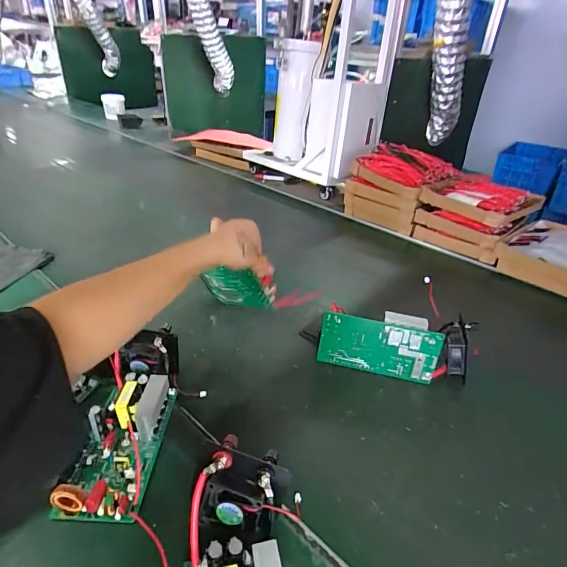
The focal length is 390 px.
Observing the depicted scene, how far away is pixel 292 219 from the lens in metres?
1.41

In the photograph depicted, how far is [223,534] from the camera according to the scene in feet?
1.33

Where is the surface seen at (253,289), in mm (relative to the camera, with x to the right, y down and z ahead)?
(-50, 10, 642)

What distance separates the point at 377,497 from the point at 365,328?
241 millimetres

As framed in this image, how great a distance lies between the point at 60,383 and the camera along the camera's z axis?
1.093 feet

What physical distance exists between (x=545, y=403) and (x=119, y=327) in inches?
23.78

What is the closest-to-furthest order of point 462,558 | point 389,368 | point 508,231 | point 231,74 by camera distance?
point 462,558 < point 389,368 < point 508,231 < point 231,74

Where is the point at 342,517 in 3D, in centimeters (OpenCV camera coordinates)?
(7.0, 27.8, 45.9)

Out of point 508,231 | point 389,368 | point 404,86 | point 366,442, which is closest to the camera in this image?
point 366,442

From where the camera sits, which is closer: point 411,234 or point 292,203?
point 411,234

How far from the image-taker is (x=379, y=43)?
1252 mm

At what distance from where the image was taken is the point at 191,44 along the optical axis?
2.02 metres

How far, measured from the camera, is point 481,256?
37.96 inches

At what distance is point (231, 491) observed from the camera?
15.41 inches

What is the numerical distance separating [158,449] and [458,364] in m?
0.47

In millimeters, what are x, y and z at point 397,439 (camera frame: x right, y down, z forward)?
(159, 218, 541)

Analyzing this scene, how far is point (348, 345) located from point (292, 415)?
0.15 metres

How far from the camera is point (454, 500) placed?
18.60 inches

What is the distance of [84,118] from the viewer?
246.1cm

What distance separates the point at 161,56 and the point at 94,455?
228.8cm

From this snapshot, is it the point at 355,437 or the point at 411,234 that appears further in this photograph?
the point at 411,234

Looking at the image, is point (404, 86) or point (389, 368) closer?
point (389, 368)

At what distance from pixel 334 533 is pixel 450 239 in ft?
2.58
